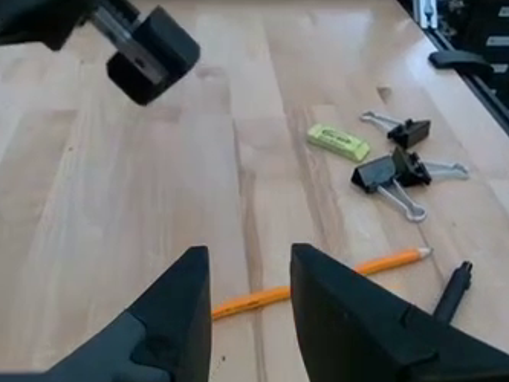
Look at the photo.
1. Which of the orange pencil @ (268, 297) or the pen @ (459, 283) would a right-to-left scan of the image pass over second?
the orange pencil
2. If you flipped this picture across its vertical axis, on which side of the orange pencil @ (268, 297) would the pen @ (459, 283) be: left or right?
left
